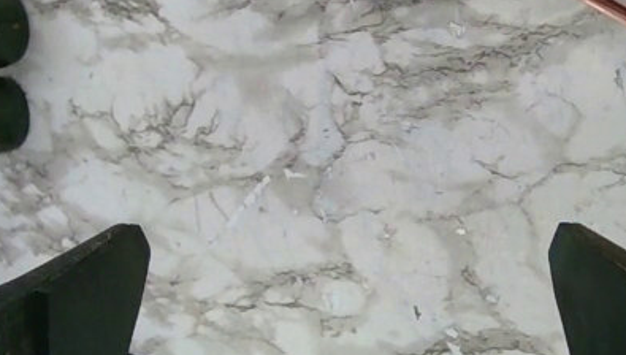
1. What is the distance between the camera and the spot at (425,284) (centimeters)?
Depth: 44.3 cm.
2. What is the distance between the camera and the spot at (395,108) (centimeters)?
Depth: 43.5 cm.
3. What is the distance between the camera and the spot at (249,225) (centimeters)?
Depth: 52.1 cm.
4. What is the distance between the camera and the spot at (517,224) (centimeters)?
Depth: 40.0 cm.
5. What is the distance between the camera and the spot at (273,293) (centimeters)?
Depth: 51.8 cm.
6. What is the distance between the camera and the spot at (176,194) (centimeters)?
Depth: 56.0 cm.
